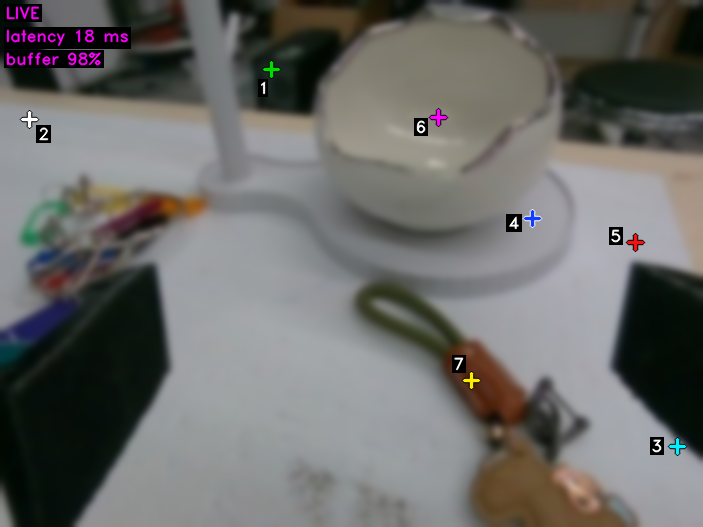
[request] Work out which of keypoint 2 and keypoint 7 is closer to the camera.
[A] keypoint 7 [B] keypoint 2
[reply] A
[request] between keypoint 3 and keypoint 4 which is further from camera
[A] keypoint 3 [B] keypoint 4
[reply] B
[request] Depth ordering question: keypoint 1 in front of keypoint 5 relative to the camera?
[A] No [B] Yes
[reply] A
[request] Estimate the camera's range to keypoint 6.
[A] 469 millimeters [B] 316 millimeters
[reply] B
